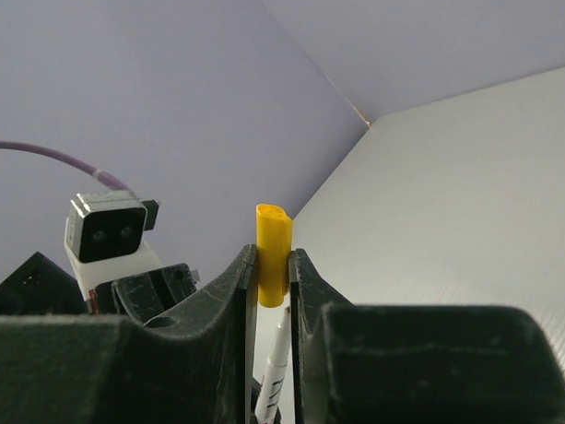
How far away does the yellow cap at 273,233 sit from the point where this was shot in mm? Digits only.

142

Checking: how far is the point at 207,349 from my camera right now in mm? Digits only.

58

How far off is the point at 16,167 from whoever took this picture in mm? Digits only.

679

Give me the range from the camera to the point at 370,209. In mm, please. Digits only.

615

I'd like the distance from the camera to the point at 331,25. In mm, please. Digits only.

743

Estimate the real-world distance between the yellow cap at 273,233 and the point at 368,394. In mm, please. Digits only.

114

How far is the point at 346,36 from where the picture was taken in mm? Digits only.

741

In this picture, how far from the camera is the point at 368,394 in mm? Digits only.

29

